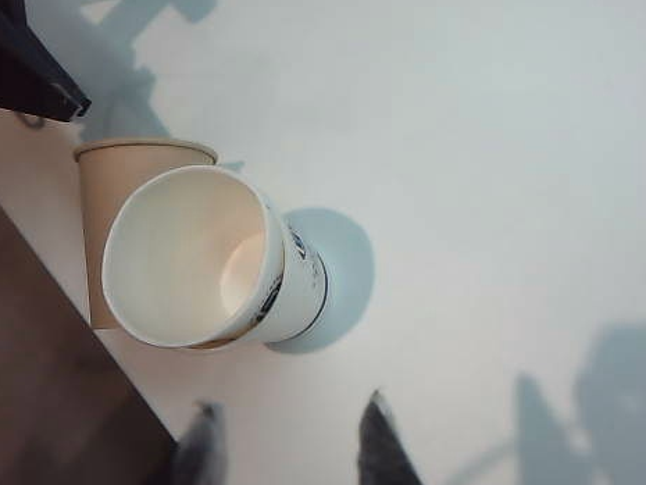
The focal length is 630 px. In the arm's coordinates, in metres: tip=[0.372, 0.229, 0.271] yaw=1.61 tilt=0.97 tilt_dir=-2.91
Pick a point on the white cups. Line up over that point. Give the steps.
White cups: at (203, 253)
Going straight down, the gripper lands at: (468, 420)
Gap right in the image ≈ -0.133 m
Gap up in the image ≈ 0.078 m
Image right, in the arm's axes = (cos(yaw), sin(yaw)) = (cos(1.61), sin(1.61)) = (-0.039, 0.999)
Image up, in the arm's axes = (-sin(yaw), cos(yaw)) = (-0.999, -0.039)
Move = gap right · image right + gap up · image up = -0.133 · (-0.039, 0.999) + 0.078 · (-0.999, -0.039) = (-0.073, -0.136) m
Target = tip + move = (0.372, 0.229) + (-0.073, -0.136) = (0.299, 0.093) m
Length of the move = √((-0.073)² + (-0.136)²) = 0.154 m
Lined up before the move (within 0.02 m)? 0.154 ≥ 0.02, so no
